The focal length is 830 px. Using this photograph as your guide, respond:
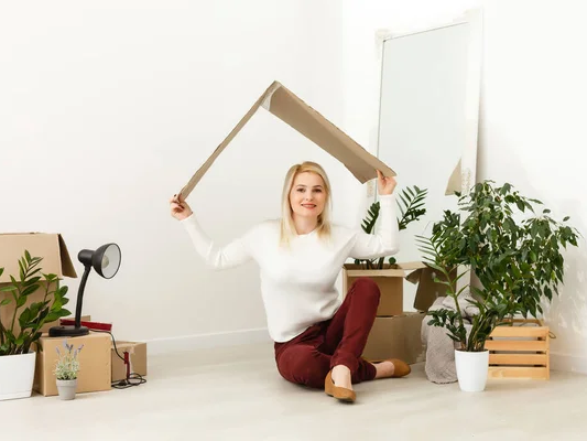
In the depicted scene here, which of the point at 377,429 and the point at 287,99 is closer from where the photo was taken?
the point at 377,429

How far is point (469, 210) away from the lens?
3303mm

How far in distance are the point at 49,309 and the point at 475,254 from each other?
1.64m

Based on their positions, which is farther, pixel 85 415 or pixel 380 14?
pixel 380 14

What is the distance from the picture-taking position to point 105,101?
12.8 feet

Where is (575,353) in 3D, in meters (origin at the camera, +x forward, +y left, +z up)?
(3.46, -1.18, -0.56)

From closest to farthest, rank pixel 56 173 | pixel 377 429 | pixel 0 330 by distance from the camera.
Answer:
1. pixel 377 429
2. pixel 0 330
3. pixel 56 173

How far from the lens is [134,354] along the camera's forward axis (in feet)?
11.1

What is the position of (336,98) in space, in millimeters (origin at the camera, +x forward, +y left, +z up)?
(4735, -245, 693)

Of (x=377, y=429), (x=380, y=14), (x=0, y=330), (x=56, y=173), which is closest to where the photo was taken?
(x=377, y=429)

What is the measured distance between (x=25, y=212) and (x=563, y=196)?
2.31 metres

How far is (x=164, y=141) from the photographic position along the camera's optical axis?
4077 mm

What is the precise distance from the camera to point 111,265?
3170 mm

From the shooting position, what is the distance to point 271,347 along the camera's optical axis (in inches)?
166

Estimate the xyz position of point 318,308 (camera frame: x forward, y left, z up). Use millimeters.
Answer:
(3223, -98, -339)

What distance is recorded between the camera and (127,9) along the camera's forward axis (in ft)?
13.0

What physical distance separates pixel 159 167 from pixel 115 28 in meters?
0.68

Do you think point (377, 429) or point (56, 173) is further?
point (56, 173)

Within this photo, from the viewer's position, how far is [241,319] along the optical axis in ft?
14.4

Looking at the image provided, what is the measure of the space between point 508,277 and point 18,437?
72.2 inches

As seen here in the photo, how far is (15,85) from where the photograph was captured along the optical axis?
143 inches

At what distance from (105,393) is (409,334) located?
1319mm

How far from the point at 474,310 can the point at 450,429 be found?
0.98 meters
